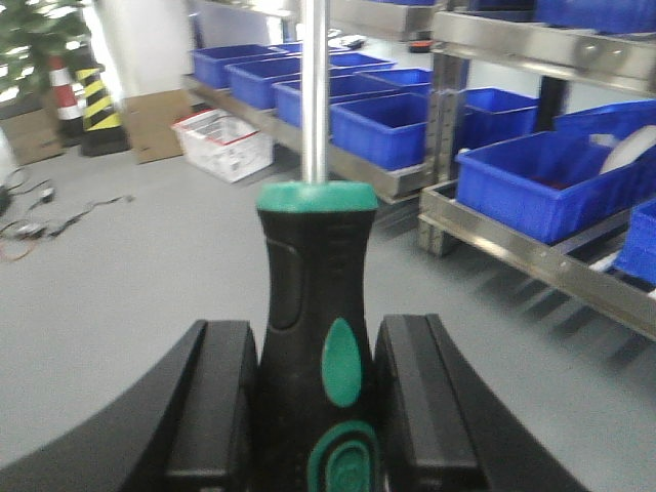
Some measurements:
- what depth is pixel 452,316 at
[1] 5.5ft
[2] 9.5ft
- [1]
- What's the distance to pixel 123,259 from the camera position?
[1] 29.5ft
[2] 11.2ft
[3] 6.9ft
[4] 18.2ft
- [3]
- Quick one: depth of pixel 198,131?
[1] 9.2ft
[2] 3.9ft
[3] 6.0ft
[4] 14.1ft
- [1]
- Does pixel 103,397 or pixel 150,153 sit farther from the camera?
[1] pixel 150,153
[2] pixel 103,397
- [1]
